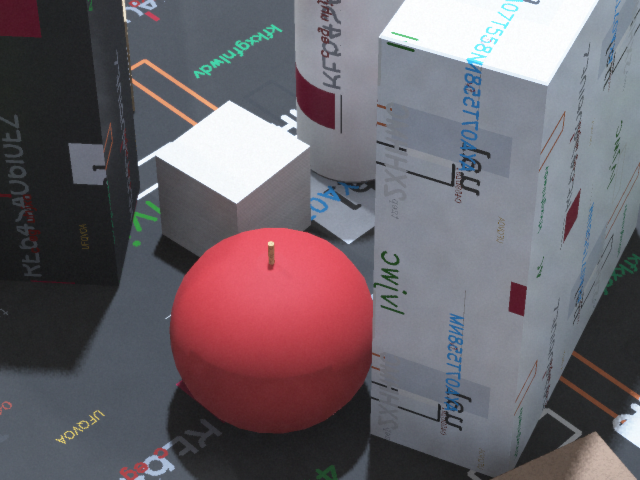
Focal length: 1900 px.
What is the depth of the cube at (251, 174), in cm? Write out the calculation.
True span ≈ 6.7 cm
Edges: (158, 183), (309, 170)
Span in pixels = √((309 - 158)² + (183 - 170)²) = 152 px
Depth = focal length · true span / span in pixels = 1900 · 6.7 / 152 = 83.8 cm
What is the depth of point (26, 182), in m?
0.802
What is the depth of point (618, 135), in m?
0.760
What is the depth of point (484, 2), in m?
0.648
